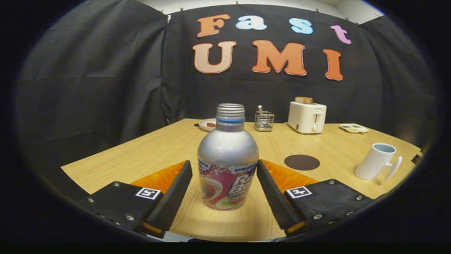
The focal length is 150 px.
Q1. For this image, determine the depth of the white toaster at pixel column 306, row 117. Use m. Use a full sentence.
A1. Measured from the camera, the white toaster at pixel column 306, row 117 is 0.511 m away.

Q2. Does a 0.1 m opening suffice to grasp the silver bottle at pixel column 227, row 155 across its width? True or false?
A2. True

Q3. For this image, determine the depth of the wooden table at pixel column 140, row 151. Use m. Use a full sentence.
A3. The z-distance from the camera to the wooden table at pixel column 140, row 151 is 0.352 m.

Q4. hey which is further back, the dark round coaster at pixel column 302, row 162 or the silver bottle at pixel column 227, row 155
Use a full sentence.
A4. Of the dark round coaster at pixel column 302, row 162 and the silver bottle at pixel column 227, row 155, the one sitting further away is the dark round coaster.

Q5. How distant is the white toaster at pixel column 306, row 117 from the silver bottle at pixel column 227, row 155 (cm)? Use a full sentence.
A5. The 3D distance between the silver bottle at pixel column 227, row 155 and the white toaster at pixel column 306, row 117 comes to 51.8 cm.

